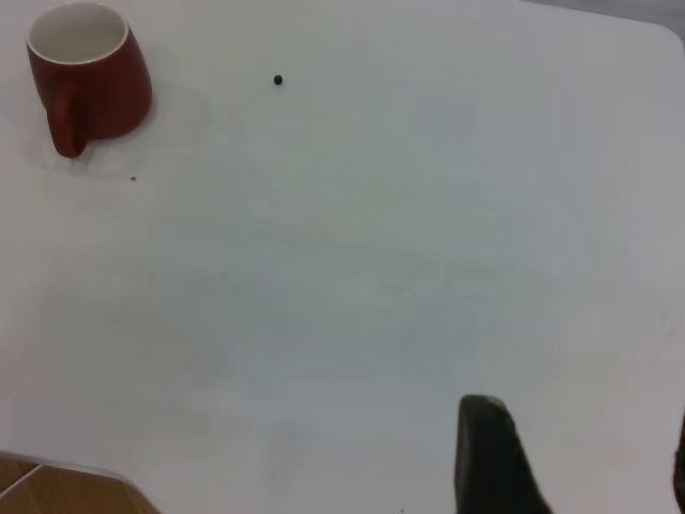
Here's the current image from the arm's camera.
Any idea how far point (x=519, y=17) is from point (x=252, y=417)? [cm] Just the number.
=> 49.9
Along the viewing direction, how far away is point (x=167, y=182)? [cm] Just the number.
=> 55.6
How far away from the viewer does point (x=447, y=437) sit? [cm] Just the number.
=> 45.1
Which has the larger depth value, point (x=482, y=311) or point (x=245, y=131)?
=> point (x=245, y=131)
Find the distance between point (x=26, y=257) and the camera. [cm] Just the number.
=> 51.4
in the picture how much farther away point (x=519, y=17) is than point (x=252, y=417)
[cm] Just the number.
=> 23.4
